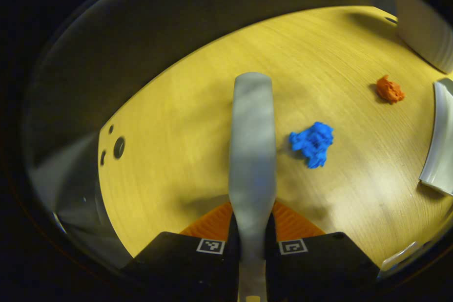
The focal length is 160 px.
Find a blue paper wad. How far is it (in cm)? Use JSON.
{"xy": [312, 143], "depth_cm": 13.8}
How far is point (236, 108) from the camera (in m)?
0.129
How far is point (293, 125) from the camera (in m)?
0.166
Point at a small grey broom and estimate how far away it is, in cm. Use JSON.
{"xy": [253, 137], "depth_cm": 11.5}
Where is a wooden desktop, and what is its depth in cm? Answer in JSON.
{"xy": [172, 147], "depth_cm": 19.7}
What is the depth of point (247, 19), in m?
0.273
